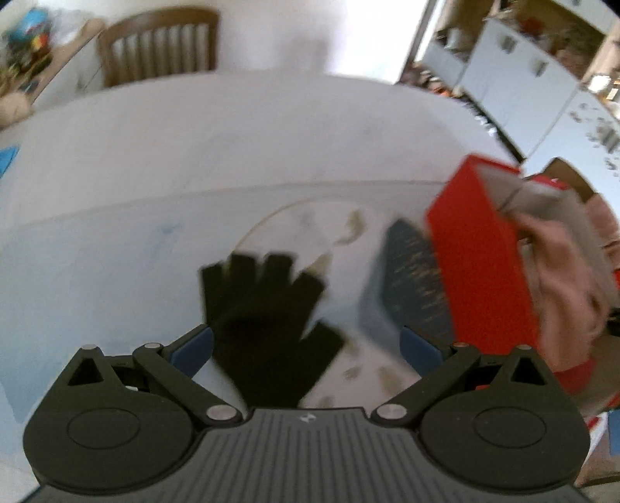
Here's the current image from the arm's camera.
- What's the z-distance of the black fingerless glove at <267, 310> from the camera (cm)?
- 23.9 cm
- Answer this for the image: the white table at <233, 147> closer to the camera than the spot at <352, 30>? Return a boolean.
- true
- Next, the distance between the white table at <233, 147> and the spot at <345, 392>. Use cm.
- 29.5 cm
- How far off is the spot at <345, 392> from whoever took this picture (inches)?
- 8.4 in
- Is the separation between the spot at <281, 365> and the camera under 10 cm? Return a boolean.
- false
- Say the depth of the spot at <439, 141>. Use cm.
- 41.6 cm
